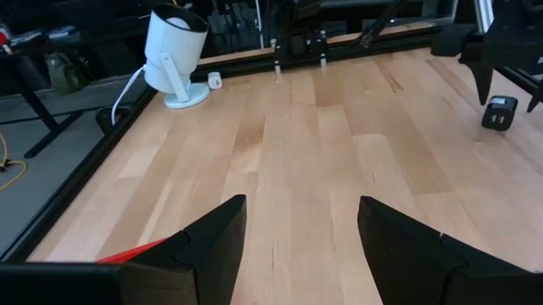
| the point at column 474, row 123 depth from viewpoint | 0.41 meters |
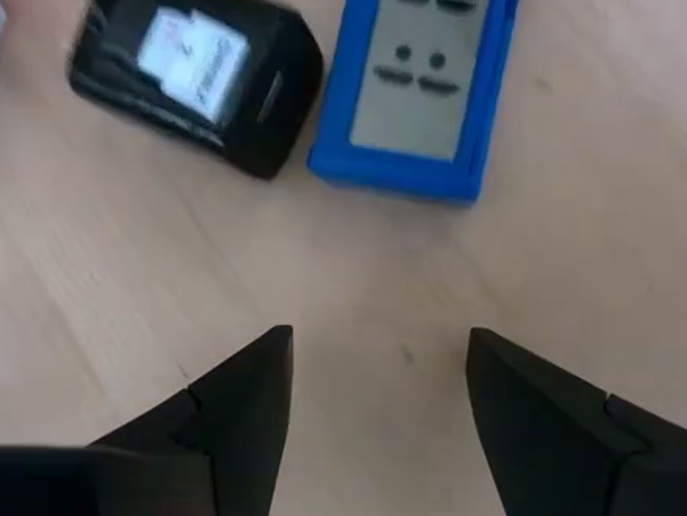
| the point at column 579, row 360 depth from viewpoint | 0.11 meters |
